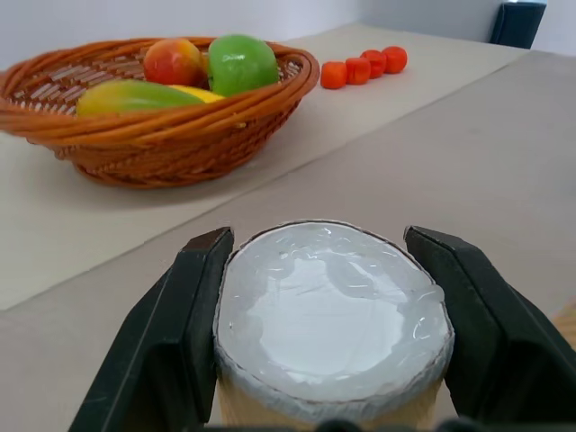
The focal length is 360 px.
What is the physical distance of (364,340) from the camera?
0.069 meters

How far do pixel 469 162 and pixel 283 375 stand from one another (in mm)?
305

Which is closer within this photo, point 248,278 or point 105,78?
point 248,278

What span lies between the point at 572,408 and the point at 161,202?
0.851ft

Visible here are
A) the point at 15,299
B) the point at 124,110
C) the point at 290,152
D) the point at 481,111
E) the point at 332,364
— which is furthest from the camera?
the point at 481,111

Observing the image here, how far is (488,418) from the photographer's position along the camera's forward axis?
64mm

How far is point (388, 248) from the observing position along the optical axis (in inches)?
3.47

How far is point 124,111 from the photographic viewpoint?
0.886 ft

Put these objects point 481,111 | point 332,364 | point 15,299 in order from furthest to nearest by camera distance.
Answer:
point 481,111, point 15,299, point 332,364

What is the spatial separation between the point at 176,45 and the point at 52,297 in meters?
0.269

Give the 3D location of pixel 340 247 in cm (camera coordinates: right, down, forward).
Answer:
(1.3, 0.8, 9.0)

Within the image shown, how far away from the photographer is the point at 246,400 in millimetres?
64

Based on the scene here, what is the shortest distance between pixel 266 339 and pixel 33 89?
1.189 ft

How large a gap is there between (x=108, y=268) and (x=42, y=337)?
0.051 metres

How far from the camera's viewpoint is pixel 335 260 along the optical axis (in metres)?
0.087

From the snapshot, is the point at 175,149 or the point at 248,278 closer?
the point at 248,278

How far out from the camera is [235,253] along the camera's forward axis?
89 mm

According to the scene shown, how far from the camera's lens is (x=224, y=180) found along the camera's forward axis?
29.3 cm

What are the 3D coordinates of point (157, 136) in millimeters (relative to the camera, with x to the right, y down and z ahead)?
(-79, -50, 216)

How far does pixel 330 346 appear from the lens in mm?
68

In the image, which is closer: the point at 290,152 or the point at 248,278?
the point at 248,278

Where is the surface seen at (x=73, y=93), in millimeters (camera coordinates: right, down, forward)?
(-214, -125, 351)
